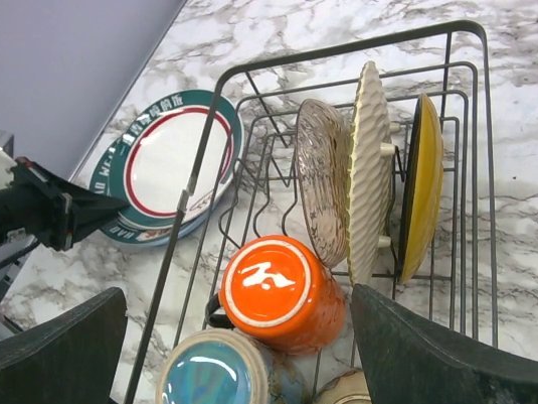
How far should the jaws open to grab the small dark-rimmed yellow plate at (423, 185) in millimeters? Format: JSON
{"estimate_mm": 23}

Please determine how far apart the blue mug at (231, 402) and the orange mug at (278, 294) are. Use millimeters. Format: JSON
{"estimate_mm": 84}

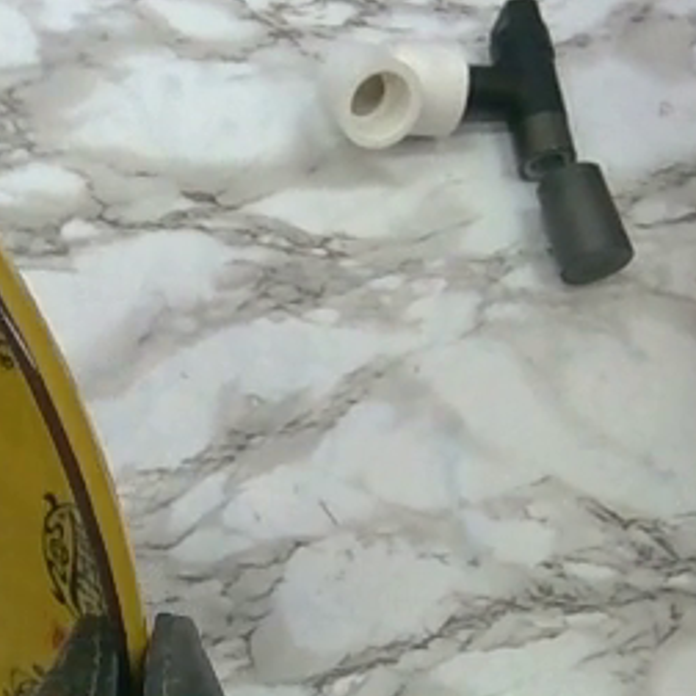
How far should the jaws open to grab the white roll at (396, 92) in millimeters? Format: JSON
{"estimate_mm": 36}

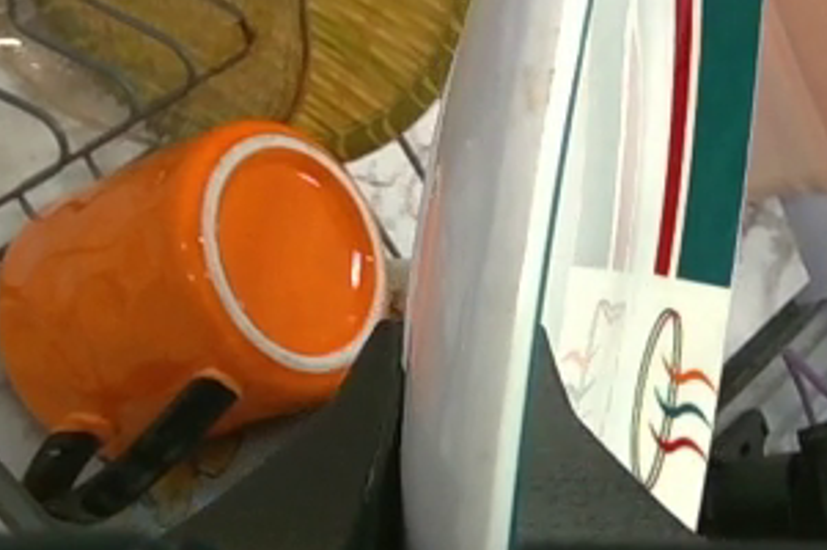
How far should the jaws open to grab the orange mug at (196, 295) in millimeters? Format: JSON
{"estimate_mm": 80}

